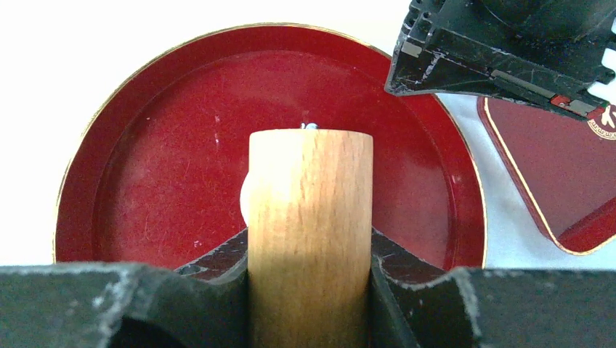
the surface at (x=598, y=128) vs the wooden pin @ (x=311, y=217), which is further away
A: the wooden pin @ (x=311, y=217)
B: the surface at (x=598, y=128)
=> B
How far is the surface at (x=54, y=220) from me, looking through this camera?
A: 20.0 cm
B: 10.2 cm
C: 5.2 cm
=> A
how far apart the surface at (x=101, y=143) and the wooden pin @ (x=311, y=217)
A: 4.5 cm
B: 20.2 cm
C: 9.6 cm
D: 42.8 cm
=> B
How far does the camera sit from the surface at (x=101, y=143)?
A: 46.9 cm
B: 21.3 cm
C: 31.6 cm
D: 69.4 cm
=> B
Say which is more distant from the camera: the surface at (x=49, y=233) or the surface at (x=518, y=232).
A: the surface at (x=49, y=233)
B: the surface at (x=518, y=232)
=> B
Distance from camera: which is greater, the surface at (x=539, y=263) or the surface at (x=125, y=211)?
A: the surface at (x=539, y=263)
B: the surface at (x=125, y=211)
=> A
What is the direct line distance between the surface at (x=539, y=263) and the surface at (x=598, y=128)?
A: 6.5 cm
B: 9.2 cm
C: 12.9 cm
=> C
Judging from the image, how far is the surface at (x=125, y=211) from the surface at (x=49, y=233)?
A: 2.9 cm
B: 1.5 cm
C: 5.6 cm
D: 0.8 cm
=> C
